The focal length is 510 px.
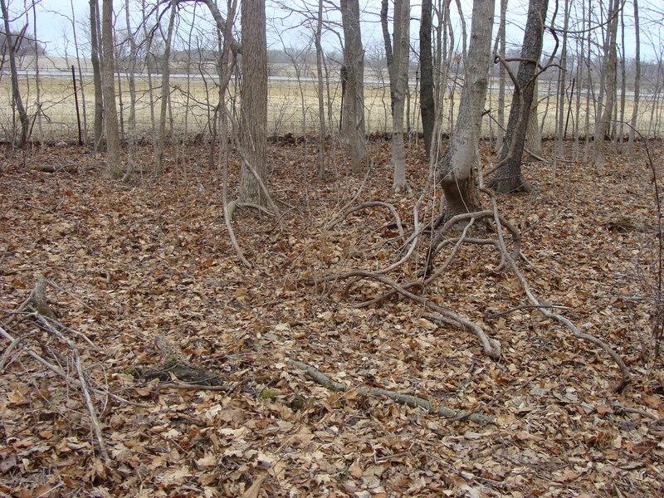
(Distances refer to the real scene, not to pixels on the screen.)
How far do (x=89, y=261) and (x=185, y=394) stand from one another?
331 cm

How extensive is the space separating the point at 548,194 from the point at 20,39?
11860 millimetres

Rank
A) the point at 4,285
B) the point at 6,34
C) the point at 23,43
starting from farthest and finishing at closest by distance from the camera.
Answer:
the point at 23,43
the point at 6,34
the point at 4,285

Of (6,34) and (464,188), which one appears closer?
(464,188)

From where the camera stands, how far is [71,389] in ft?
11.7

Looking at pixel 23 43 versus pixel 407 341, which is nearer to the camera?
pixel 407 341

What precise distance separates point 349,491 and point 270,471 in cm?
48

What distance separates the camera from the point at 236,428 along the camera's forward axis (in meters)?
3.37

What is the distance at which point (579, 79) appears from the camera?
12.6 meters

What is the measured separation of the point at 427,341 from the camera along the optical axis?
4.61m

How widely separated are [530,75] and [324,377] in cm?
676

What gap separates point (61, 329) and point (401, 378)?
2.91 meters

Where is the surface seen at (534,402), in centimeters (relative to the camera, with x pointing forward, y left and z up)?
(376, -149, -113)

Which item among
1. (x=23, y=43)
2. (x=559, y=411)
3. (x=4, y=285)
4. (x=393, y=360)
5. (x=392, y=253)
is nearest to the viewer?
(x=559, y=411)

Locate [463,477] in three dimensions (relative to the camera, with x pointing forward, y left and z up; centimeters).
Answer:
(304, -78, -136)

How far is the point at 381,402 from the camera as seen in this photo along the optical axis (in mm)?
3723

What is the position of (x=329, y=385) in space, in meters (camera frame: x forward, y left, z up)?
(3.91, 0.02, -1.05)

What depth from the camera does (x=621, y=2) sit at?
1046 centimetres

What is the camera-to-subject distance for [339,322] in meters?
5.01

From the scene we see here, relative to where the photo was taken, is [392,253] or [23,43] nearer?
[392,253]

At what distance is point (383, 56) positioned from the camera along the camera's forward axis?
17312 mm

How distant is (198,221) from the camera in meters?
7.86

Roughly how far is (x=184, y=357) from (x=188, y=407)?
0.72 metres
